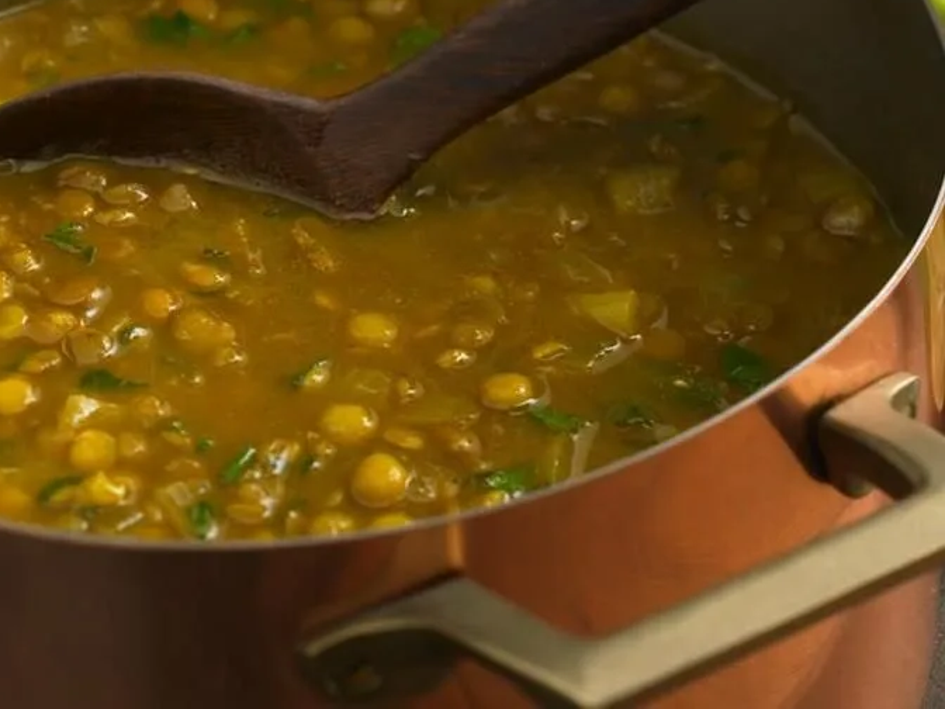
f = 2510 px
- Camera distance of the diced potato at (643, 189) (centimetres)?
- approx. 46.0 cm
